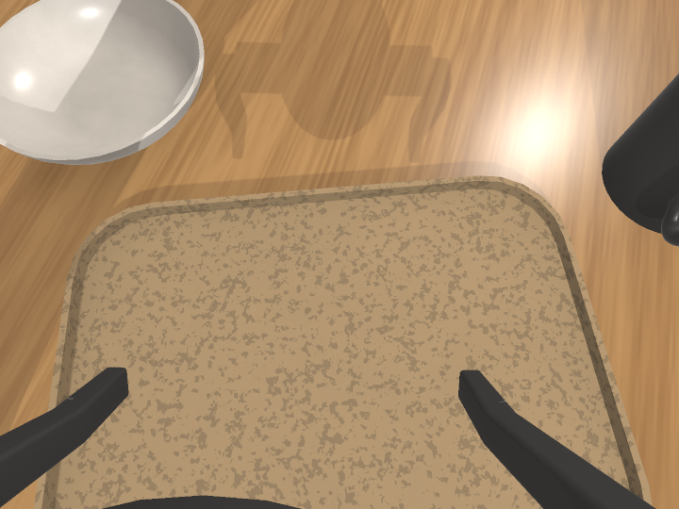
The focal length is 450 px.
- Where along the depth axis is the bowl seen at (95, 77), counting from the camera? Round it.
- 33 cm.
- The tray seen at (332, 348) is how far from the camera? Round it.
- 26 cm.
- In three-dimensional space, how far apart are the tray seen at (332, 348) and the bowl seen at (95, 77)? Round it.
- 26 cm.
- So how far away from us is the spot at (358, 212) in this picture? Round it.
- 29 cm.
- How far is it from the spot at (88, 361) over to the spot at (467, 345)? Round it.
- 21 cm.
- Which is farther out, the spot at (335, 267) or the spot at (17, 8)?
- The spot at (17, 8).
